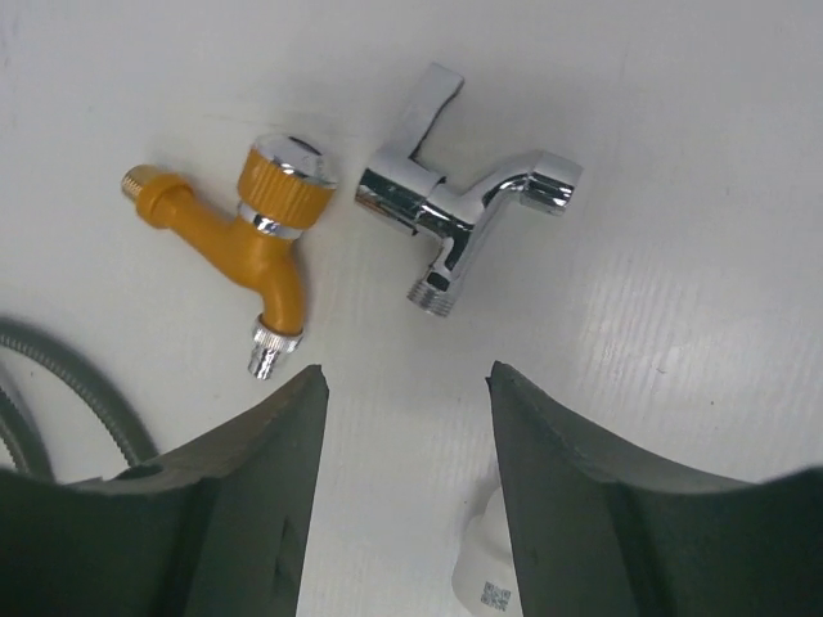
If the chrome faucet at (x=399, y=189) and the long dark hose at (x=23, y=444) swapped places, which way would the chrome faucet at (x=399, y=189) have to move across the image, left or right?
=> Left.
If you removed whichever of the long dark hose at (x=23, y=444) or the chrome faucet at (x=399, y=189) is further left in the image, which would remain?
=> The chrome faucet.
